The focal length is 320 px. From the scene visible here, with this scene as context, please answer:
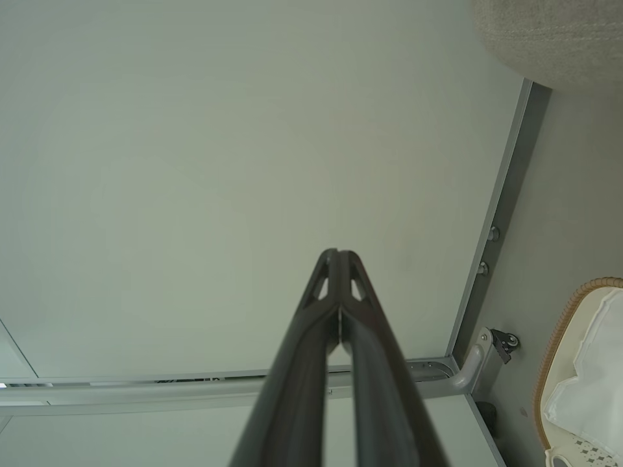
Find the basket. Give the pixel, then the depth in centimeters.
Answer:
(568, 324), 39.6 centimeters

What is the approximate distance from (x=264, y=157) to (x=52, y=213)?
1.418 ft

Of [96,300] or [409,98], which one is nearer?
[409,98]

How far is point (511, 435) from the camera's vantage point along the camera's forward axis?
72.2 centimetres

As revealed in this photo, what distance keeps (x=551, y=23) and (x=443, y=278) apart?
654 millimetres

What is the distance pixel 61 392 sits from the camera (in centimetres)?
79.4

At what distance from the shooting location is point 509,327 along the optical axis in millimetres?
729

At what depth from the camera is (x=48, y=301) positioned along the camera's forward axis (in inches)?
28.84

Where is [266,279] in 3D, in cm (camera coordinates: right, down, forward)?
(-10.3, 10.9, 74.7)

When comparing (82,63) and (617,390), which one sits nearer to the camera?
(617,390)

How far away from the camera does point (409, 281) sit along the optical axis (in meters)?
0.773

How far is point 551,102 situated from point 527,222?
0.815 feet

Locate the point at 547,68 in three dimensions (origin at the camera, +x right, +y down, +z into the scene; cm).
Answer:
(18.7, -13.1, 23.5)

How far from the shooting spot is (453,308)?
82.2 centimetres

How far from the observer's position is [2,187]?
1.988 ft

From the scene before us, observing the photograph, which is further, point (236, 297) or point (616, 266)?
point (236, 297)

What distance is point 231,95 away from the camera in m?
0.560

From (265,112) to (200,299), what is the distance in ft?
1.485
